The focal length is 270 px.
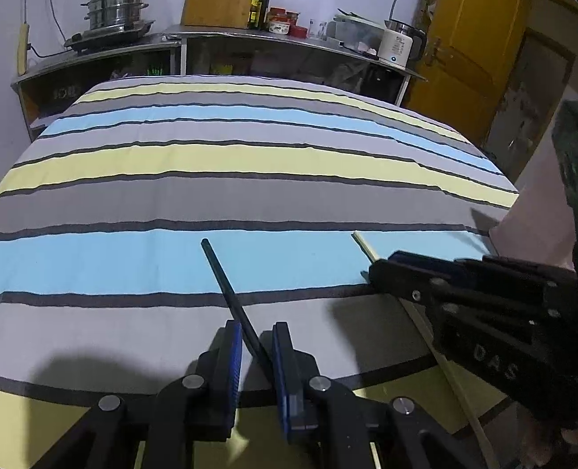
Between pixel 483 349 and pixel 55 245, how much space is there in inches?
8.72

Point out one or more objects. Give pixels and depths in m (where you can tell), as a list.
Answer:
- steamer pot [116,7]
- wooden chopstick [363,246]: 0.179 m
- black chopstick [225,282]: 0.138 m
- steel counter [219,36]: 0.796 m
- kettle [397,45]: 0.948 m

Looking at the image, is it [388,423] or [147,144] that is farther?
[147,144]

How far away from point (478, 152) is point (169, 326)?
2.075ft

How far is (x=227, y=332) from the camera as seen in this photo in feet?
0.346

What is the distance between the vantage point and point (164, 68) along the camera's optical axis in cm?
84.8

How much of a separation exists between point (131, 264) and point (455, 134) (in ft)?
2.112

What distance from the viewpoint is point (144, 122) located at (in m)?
0.239

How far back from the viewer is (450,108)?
1.357 meters

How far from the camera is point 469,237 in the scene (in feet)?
0.735

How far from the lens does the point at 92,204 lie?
0.152 m

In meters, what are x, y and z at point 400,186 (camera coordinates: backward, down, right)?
(-0.247, -0.048, 0.108)

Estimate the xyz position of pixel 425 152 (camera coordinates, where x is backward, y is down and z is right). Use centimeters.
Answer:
(-33.8, -11.7, 19.3)

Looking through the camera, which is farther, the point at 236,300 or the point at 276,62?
the point at 276,62

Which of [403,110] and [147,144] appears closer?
[147,144]

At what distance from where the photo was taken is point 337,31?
116.5cm

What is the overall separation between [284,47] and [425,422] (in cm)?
151.7

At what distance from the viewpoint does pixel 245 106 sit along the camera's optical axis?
0.302 m
